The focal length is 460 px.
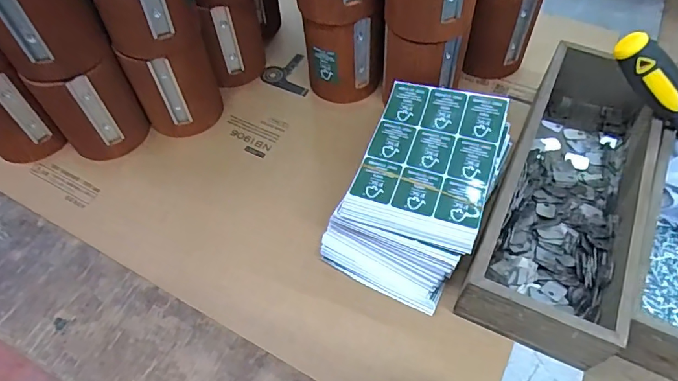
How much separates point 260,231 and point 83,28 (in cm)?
22.7

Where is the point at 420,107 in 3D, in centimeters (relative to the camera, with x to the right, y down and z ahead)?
(7.4, -7.5, 41.4)

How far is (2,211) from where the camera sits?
466 millimetres

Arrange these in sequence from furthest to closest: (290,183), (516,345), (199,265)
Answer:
(290,183)
(199,265)
(516,345)

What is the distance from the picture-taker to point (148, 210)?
0.435m

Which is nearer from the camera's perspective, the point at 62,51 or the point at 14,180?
the point at 62,51

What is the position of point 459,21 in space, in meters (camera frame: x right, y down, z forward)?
(0.104, -0.145, 0.393)

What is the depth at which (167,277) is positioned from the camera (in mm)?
404

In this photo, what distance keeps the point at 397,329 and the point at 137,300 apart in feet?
0.734

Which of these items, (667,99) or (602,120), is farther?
(602,120)

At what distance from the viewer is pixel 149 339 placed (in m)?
0.374

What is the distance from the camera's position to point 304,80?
534mm

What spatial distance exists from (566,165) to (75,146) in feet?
1.571

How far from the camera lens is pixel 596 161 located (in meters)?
0.428

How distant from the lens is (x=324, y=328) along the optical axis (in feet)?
1.217

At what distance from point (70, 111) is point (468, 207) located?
0.369 metres

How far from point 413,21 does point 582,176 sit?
0.676 ft

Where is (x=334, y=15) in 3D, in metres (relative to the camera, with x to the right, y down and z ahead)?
(-0.004, -0.159, 0.417)

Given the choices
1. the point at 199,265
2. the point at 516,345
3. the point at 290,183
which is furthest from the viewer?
the point at 290,183

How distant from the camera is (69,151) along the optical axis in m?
0.478

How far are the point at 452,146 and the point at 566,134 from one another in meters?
0.146

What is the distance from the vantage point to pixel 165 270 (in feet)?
1.337

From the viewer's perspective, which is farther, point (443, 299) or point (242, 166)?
point (242, 166)
